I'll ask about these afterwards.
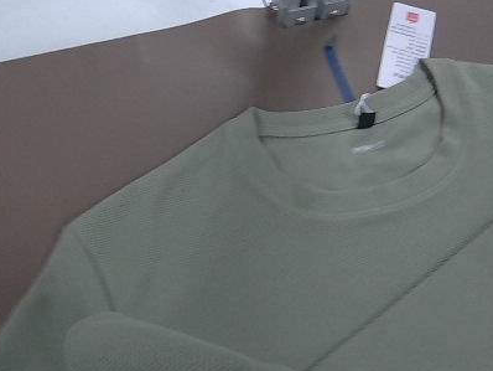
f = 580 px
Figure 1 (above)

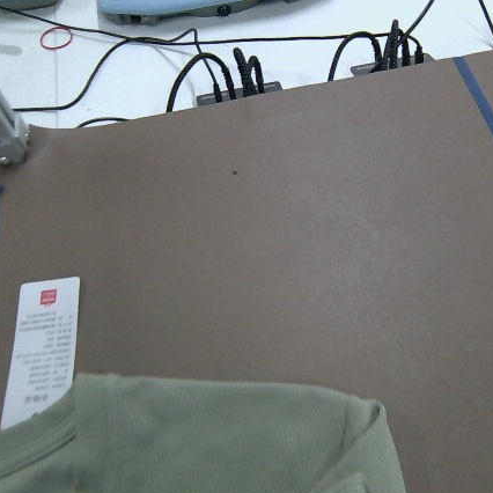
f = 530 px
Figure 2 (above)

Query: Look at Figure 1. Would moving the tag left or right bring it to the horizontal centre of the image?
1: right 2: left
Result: 2
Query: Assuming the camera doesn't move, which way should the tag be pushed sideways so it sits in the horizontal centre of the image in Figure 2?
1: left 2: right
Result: 2
